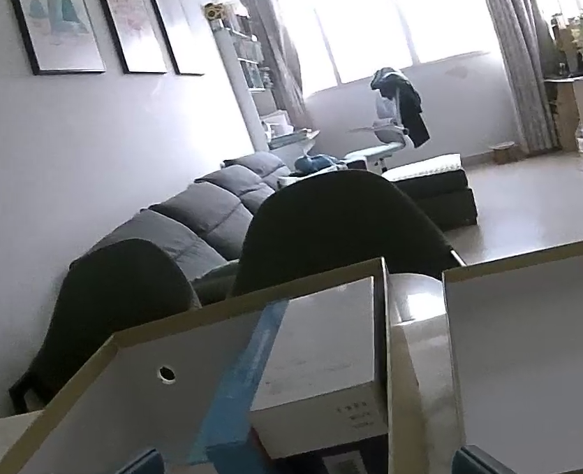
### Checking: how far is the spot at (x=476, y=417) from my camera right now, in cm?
32.2 centimetres.

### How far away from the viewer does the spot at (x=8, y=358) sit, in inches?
44.7 inches.

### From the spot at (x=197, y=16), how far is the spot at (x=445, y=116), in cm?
234.5 centimetres.

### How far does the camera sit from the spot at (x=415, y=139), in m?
4.192 metres.

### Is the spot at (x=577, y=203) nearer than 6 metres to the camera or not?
Yes.

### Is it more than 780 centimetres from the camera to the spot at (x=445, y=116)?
No.

